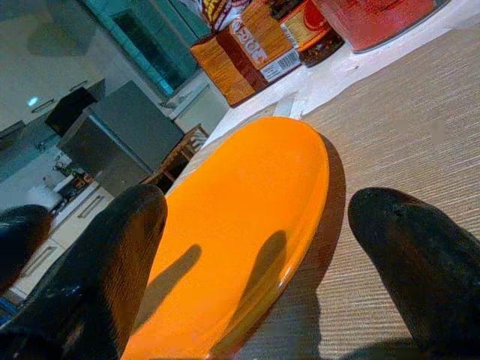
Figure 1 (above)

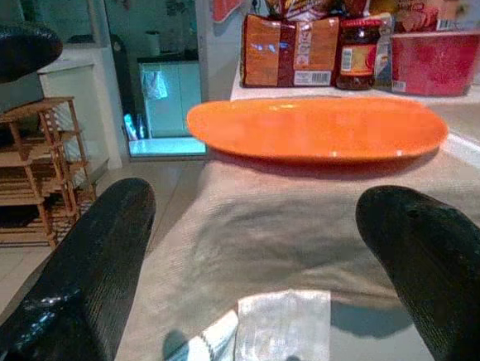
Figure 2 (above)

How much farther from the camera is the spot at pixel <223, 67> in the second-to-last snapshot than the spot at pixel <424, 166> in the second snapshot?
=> 25.2 cm
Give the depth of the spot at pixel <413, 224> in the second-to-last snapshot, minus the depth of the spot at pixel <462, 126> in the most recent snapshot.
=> -24.9 cm
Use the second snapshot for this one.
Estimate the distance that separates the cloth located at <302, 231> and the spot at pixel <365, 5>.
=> roughly 49.0 cm
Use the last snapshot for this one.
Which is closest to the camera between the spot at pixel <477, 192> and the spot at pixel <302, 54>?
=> the spot at pixel <477, 192>
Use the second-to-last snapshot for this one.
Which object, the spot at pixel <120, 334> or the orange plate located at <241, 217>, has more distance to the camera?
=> the orange plate located at <241, 217>
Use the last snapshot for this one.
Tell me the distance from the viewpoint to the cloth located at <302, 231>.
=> roughly 21.4 cm
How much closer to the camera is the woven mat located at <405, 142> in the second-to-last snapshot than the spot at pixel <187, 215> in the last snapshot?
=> 6.2 cm
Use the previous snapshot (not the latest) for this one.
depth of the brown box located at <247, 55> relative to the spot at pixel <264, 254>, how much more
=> roughly 30.2 cm
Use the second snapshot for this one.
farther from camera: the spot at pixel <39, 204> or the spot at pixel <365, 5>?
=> the spot at pixel <39, 204>
